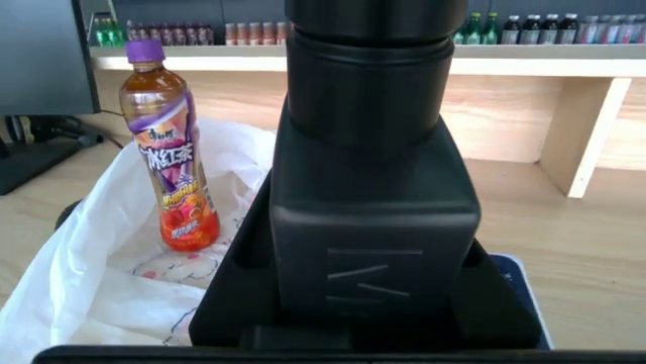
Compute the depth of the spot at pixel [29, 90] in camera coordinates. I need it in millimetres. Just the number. 522
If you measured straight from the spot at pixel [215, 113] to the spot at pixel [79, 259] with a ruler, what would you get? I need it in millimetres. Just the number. 396
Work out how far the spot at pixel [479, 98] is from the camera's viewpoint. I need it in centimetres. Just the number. 51.9
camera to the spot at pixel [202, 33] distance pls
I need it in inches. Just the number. 73.2
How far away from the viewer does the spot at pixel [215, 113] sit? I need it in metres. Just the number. 0.641
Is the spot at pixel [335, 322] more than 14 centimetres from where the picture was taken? no
